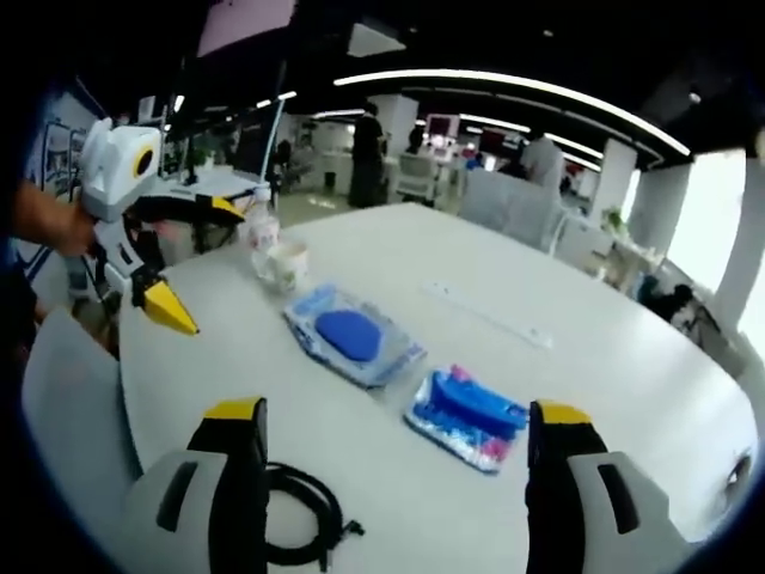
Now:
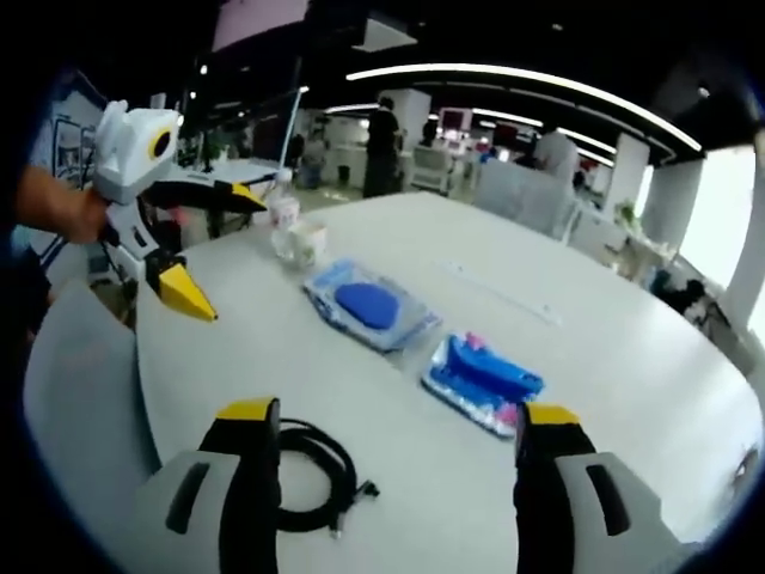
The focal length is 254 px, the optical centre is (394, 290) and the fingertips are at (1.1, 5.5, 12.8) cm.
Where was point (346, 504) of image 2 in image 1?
[333, 541]
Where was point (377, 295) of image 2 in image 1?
[359, 324]
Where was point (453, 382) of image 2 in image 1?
[437, 417]
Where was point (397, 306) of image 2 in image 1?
[380, 336]
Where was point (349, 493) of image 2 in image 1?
[336, 531]
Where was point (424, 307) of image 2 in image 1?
[408, 338]
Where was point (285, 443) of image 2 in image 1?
[270, 482]
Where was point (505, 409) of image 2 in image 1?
[490, 443]
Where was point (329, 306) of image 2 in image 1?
[309, 337]
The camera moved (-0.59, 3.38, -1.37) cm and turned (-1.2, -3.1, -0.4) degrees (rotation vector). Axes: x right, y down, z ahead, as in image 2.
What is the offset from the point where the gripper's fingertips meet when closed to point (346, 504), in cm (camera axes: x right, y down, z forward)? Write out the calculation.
Same point in image 1: (333, 541)
Lens distortion: too large to triangulate
Depth by eye ≈ 14.6 cm
Right of the camera ≈ -3.8 cm
Down from the camera ≈ 17.0 cm
Offset = (right, down, depth) - fingertips = (-3.8, 17.0, 14.6) - (1.1, 5.5, 12.8) = (-4.9, 11.5, 1.8) cm
Between the fingers? no
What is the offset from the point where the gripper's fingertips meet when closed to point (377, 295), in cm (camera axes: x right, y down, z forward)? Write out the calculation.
Same point in image 1: (359, 324)
Lens distortion: small
With the camera's turn undone = (359, 324) rotated by (1.2, 3.1, 0.4) degrees = (373, 318)
Shift in y = 318 - 295 = 23 px
Pixels from centre = 318 - 290 = 28 px
Depth = (focal length * move down - pixels from centre * move ahead) / shift = (254 * 3.38 - 28 * (-1.37)) / 23 = (858.52 - (-38.36)) / 23 = 896.88 / 23 = 39.0 cm
Right of the camera = (x - centre x) * depth / focal length = (377 - 394) * 39.0 / 254 = -2.6 cm
Down from the camera = (y - centre y) * depth / focal length = (295 - 290) * 39.0 / 254 = 0.8 cm
Offset = (right, down, depth) - fingertips = (-2.6, 0.8, 39.0) - (1.1, 5.5, 12.8) = (-3.7, -4.7, 26.2) cm
Between the fingers? no
